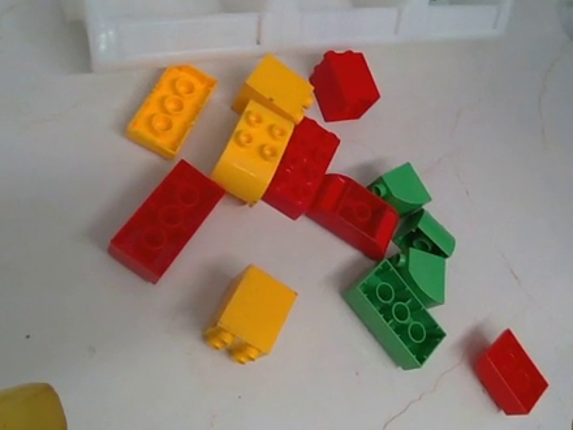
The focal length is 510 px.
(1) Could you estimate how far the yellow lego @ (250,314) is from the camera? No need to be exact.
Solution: about 27cm
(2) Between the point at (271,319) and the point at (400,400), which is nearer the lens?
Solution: the point at (271,319)
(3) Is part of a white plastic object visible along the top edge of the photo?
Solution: Yes, part of a white plastic object runs along the top edge.
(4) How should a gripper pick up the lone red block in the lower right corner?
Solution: Close the jaws gently on two opposite sides of the block and lift it straight up.
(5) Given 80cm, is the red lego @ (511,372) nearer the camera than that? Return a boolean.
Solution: true
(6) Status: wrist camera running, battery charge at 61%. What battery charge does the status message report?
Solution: The battery charge is reported as 61%.
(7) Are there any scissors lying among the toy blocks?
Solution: No, there are no scissors among the blocks.
